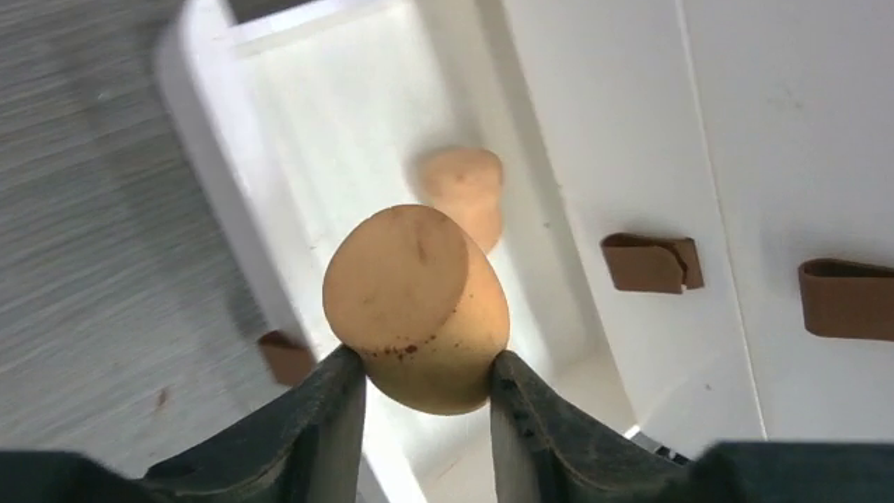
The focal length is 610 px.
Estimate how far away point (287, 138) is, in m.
0.27
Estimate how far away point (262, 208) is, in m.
0.19
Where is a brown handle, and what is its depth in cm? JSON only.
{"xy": [865, 300], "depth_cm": 16.4}
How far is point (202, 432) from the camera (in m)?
0.27
